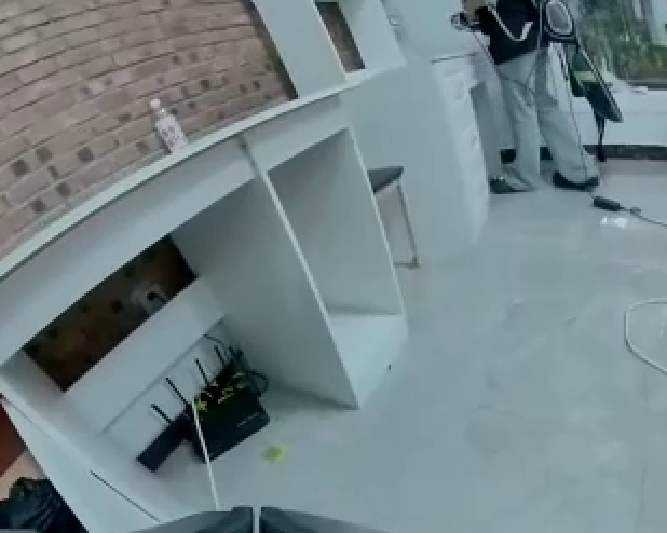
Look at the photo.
Q: Is the camera more than 200 cm away from point <350, 193>?
A: no
Q: Is the camera more than 50 cm away from point <385, 389>?
A: yes
Q: Is the camera more than 20 cm away from point <132, 499>?
A: yes
Q: Is the camera more than 100 cm away from point <294, 87>?
A: yes
Q: Is the camera more than 300 cm away from point <406, 201>?
A: no
